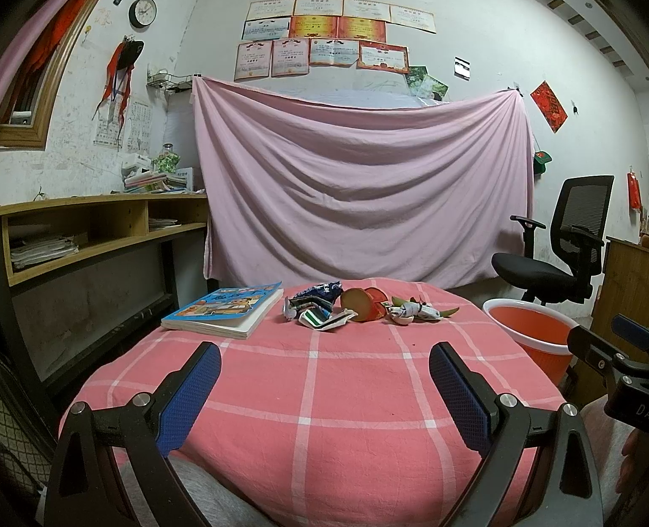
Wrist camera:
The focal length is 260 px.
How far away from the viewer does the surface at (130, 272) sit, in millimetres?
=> 982 millimetres
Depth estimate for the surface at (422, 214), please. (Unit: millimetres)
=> 1201 millimetres
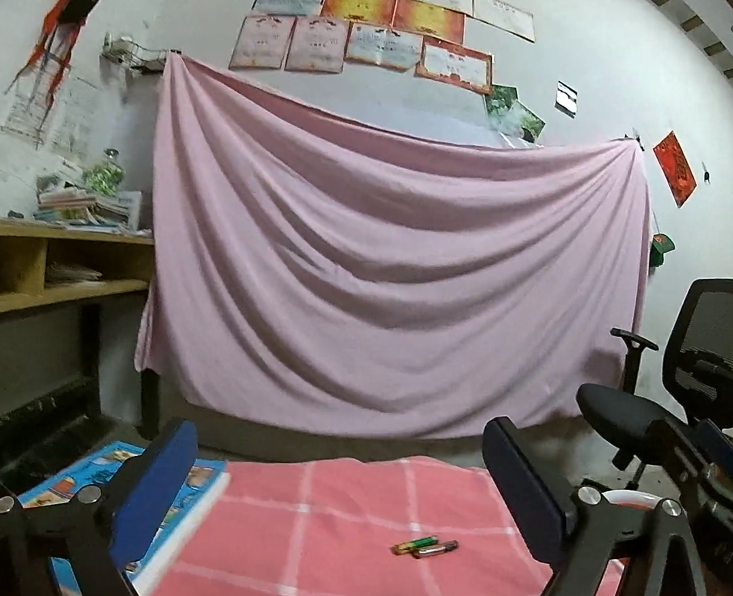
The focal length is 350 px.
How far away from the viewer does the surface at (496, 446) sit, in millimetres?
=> 96 millimetres
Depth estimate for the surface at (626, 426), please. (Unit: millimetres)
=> 645 millimetres
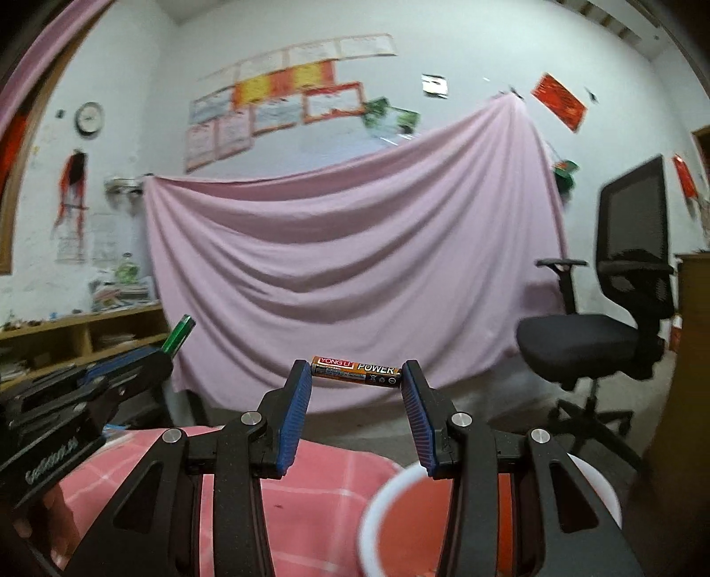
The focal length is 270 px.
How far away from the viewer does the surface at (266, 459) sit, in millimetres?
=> 65 millimetres
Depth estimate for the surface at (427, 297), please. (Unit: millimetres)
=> 982 millimetres
